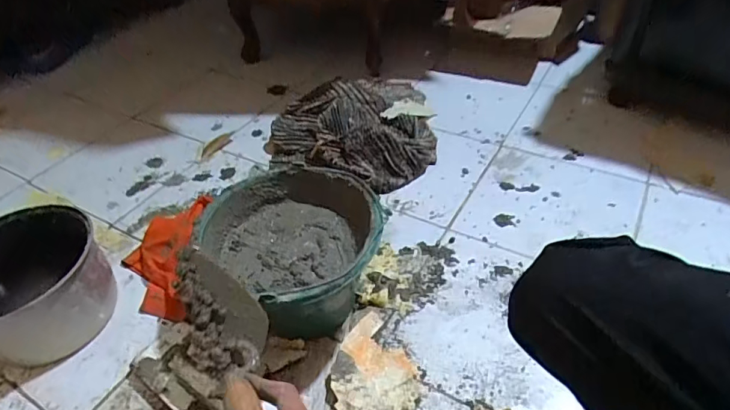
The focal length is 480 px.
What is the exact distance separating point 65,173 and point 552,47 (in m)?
1.294

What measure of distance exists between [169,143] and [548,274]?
993mm

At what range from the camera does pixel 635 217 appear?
0.905 m

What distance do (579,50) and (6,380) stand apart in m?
1.537

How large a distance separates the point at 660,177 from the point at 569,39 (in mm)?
573

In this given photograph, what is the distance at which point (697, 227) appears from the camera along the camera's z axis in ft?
2.917

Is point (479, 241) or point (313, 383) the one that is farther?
point (479, 241)

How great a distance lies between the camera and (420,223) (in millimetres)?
927

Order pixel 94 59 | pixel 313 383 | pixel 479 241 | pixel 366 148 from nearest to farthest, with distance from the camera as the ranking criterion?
pixel 313 383, pixel 479 241, pixel 366 148, pixel 94 59

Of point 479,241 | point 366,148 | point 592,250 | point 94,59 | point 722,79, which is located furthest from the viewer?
point 94,59

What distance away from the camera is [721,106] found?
116.1 cm

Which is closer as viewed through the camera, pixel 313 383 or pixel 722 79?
pixel 313 383

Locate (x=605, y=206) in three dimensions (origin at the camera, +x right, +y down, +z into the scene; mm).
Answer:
(463, 3, 928)

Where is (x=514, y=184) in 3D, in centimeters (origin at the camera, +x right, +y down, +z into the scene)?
(30.8, -4.3, 99.5)

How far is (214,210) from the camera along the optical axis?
74.1cm

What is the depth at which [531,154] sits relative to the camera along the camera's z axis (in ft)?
3.525

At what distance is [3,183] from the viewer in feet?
3.671

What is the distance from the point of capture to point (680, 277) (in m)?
0.443

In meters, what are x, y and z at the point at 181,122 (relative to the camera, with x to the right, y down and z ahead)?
(-0.477, -0.215, 1.254)

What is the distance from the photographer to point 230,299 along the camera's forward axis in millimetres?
515

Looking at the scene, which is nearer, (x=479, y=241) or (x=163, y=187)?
(x=479, y=241)

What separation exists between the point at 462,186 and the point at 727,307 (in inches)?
24.14

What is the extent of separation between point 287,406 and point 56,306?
0.474 m
